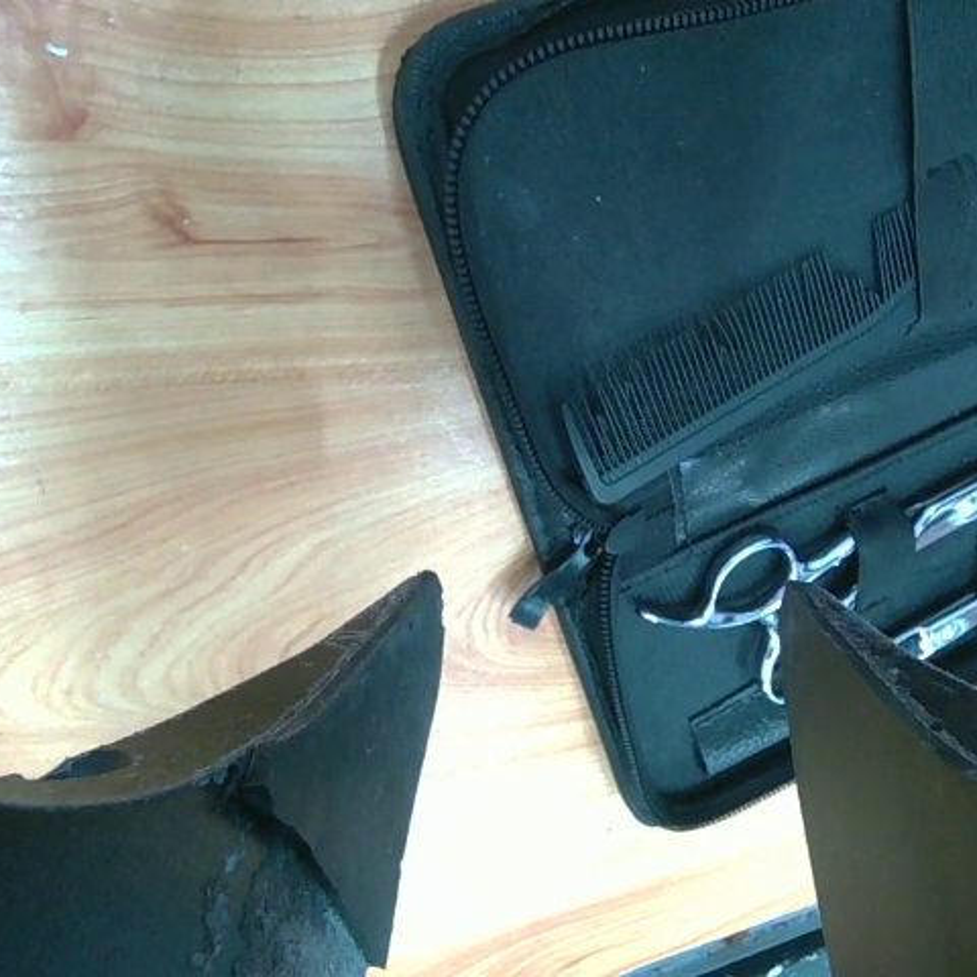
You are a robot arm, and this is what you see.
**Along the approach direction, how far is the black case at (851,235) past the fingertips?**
8.0 cm forward.

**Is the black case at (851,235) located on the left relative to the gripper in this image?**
nope

